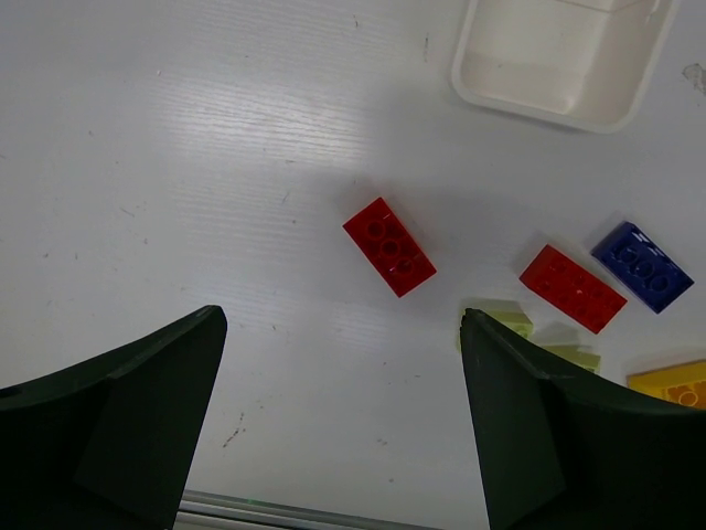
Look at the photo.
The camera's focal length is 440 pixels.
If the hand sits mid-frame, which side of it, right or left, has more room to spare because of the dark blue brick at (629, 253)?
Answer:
left
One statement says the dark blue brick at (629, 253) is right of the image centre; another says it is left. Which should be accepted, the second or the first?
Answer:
the first
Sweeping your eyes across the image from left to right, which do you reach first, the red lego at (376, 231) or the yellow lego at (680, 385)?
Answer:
the red lego
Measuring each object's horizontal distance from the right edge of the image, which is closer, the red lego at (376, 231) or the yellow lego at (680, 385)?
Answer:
the yellow lego
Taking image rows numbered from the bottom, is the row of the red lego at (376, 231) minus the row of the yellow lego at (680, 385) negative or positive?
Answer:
positive
